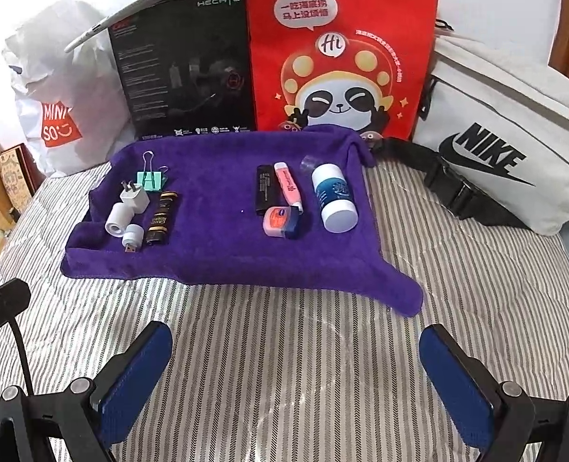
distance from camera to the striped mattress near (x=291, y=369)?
Looks like 21.6 centimeters.
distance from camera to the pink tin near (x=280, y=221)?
Looks like 28.8 centimeters.
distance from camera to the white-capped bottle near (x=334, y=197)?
Looks like 28.4 centimeters.
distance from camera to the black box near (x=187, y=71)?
Looks like 34.7 centimeters.
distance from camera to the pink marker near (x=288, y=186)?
Looks like 33.1 centimeters.
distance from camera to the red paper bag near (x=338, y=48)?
Looks like 30.0 centimeters.
